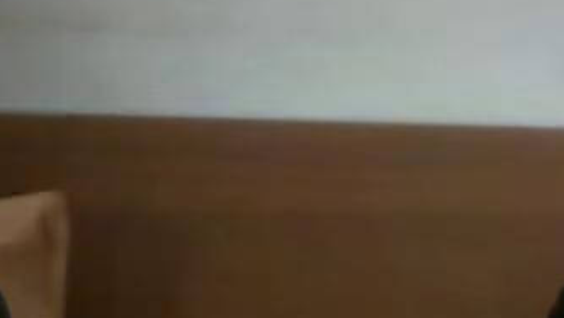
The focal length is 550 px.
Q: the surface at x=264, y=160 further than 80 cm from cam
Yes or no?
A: No.
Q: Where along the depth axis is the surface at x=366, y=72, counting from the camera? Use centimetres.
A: 63.6 cm.
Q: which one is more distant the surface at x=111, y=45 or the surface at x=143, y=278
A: The surface at x=111, y=45.
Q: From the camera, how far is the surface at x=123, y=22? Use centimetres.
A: 58.6 cm.
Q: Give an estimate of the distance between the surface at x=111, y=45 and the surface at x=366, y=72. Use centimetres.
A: 29.0 cm.
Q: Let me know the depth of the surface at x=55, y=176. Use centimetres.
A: 57.9 cm.
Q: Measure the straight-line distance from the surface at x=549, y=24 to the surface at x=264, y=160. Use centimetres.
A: 34.9 cm.
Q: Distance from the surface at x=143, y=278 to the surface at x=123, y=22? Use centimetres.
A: 27.0 cm.
